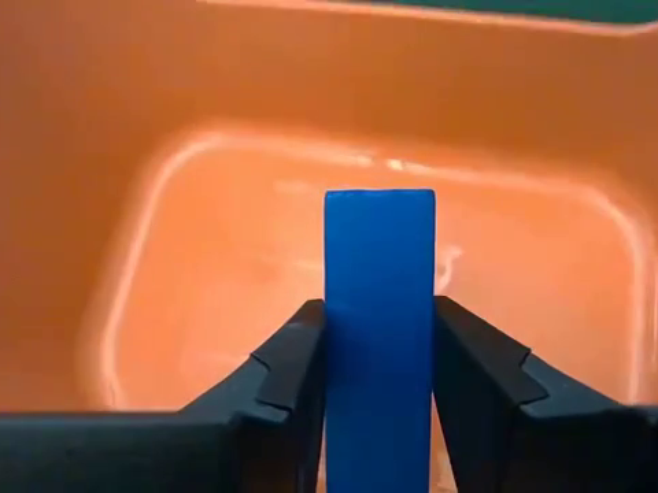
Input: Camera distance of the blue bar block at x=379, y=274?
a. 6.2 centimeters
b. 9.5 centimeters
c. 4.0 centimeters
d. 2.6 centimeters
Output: b
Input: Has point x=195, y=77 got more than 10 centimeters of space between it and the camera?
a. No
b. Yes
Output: b
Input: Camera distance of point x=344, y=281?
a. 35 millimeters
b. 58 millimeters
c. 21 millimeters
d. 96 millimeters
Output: d
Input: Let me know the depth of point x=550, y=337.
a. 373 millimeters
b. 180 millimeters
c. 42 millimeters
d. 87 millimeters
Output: b
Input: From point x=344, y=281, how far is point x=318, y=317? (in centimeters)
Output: 0.9 centimeters
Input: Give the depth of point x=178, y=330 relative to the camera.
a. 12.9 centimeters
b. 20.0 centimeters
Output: b
